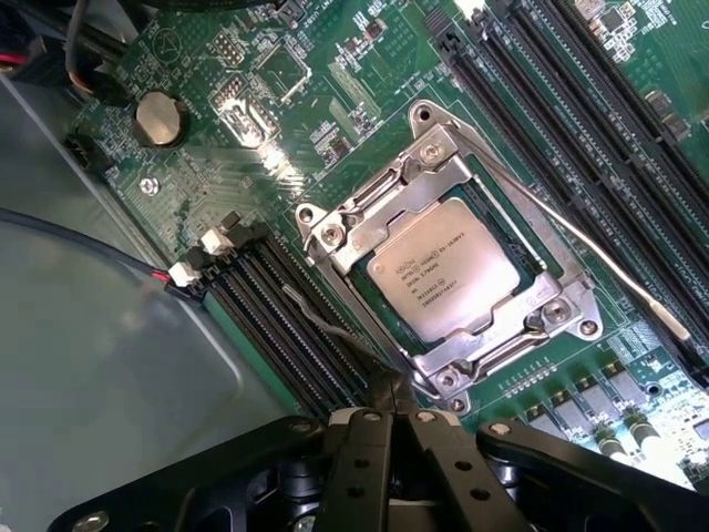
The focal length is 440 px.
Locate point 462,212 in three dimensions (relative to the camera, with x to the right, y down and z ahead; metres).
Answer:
(0.037, -0.020, 0.148)

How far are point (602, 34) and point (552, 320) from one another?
0.303ft

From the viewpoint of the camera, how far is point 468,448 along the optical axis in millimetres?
96

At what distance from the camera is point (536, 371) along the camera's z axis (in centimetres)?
16.1

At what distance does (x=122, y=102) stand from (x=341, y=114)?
9.1 centimetres

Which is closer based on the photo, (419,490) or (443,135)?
(419,490)

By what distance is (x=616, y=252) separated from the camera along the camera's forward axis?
143mm

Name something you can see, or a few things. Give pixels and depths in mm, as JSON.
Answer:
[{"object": "cpu", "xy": [442, 273], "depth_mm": 154}, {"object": "metal retention bracket", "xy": [425, 183], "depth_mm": 149}, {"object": "thin socket lever", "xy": [574, 229], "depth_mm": 144}]

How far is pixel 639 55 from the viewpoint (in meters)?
0.133

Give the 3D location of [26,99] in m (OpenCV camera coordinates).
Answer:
(-0.137, -0.072, 0.181)

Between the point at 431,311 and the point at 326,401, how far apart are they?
6.2cm

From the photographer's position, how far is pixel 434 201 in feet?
0.491

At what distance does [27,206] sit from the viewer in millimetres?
152

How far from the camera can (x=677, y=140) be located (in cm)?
13.4

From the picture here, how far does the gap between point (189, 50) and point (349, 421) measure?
149mm

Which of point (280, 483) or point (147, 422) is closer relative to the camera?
point (280, 483)

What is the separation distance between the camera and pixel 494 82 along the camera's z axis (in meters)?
0.142

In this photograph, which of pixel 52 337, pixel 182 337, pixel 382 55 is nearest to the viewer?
pixel 52 337
